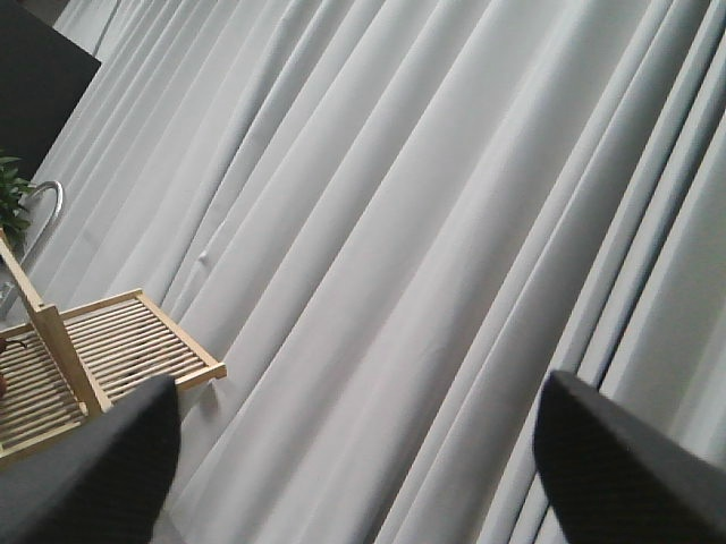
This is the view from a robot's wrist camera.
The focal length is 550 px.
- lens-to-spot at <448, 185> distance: 86.5 centimeters
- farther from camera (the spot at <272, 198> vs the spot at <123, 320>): the spot at <123, 320>
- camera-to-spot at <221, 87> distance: 137.4 centimeters
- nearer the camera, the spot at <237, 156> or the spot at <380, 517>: the spot at <380, 517>
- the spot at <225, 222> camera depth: 118.9 centimeters
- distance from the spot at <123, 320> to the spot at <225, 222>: 32.2 centimeters
